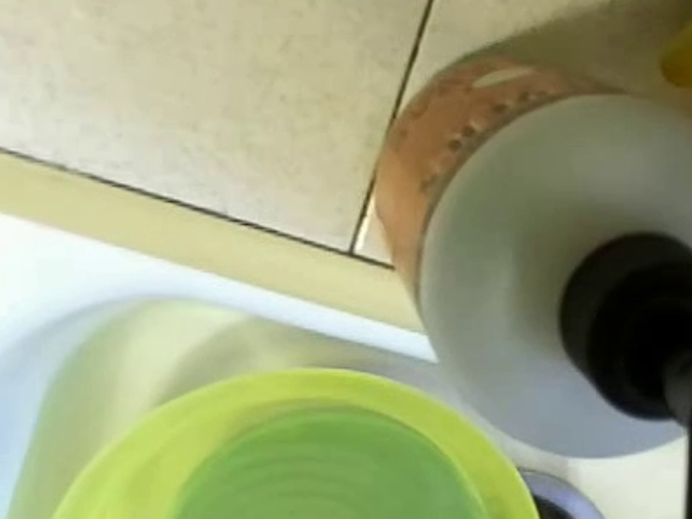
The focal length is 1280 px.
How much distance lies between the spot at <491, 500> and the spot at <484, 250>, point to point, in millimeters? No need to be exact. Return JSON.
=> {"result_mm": 279}
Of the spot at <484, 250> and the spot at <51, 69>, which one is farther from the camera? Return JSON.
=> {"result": "spot at <51, 69>"}
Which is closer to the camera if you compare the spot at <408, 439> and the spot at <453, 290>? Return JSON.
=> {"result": "spot at <453, 290>"}
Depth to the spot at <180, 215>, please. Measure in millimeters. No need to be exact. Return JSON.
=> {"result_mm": 330}
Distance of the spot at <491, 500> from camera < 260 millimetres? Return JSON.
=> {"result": false}
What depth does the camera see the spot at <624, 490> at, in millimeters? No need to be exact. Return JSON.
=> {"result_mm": 524}
